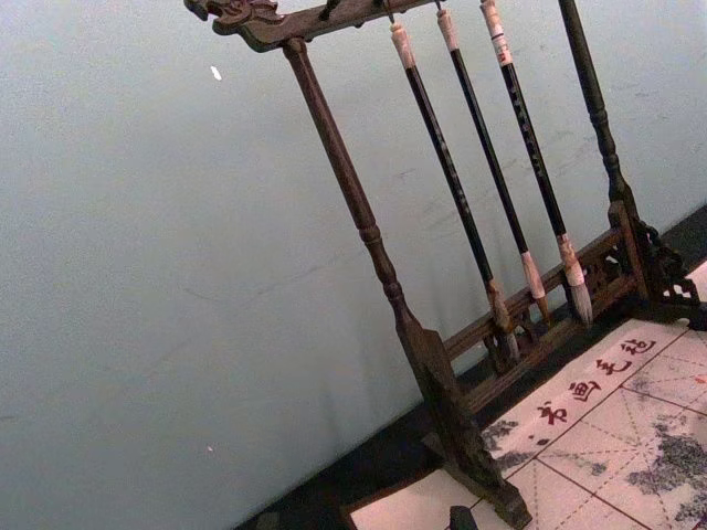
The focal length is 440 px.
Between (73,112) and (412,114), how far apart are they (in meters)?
0.254

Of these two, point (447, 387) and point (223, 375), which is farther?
point (223, 375)

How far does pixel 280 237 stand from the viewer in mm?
349

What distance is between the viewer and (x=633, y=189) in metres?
0.482

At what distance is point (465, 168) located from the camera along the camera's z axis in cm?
40.7

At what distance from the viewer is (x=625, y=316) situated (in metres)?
0.326

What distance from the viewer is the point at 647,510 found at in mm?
212

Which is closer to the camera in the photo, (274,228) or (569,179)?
(274,228)

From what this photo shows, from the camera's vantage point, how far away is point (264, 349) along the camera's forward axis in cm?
36.0

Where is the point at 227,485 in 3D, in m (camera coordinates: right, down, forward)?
(-0.109, 0.194, 0.368)

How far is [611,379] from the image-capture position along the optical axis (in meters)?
0.284

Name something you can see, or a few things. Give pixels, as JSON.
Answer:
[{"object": "rack", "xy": [365, 232]}]

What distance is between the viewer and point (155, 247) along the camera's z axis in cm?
31.9

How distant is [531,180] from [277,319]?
11.14 inches

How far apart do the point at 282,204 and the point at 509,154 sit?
0.229m

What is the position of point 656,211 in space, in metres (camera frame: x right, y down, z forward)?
(0.350, -0.055, 0.501)

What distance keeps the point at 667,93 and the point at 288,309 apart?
0.469 m

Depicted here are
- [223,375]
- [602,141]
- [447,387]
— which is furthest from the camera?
[223,375]
